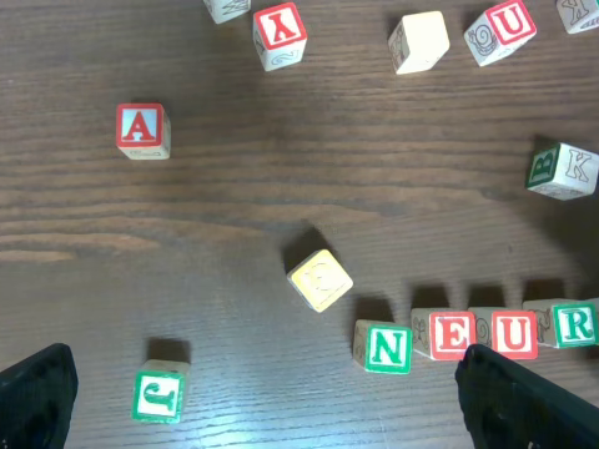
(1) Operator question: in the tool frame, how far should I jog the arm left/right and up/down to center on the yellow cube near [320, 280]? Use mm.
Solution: You'd move 36 mm right and 74 mm down.
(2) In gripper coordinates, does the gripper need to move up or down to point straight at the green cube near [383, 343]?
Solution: The gripper should go down.
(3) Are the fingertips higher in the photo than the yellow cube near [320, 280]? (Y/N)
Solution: N.
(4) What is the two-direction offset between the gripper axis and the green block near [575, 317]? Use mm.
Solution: Shift 203 mm right and 96 mm down.
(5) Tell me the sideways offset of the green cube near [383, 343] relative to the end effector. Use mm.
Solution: My estimate is 77 mm right.
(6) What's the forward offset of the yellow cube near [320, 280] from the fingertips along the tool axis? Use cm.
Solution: Approx. 14.8 cm.
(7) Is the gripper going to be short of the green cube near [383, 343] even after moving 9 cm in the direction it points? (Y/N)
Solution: Y
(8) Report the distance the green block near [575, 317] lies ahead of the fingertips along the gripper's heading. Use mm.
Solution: Around 137 mm forward.
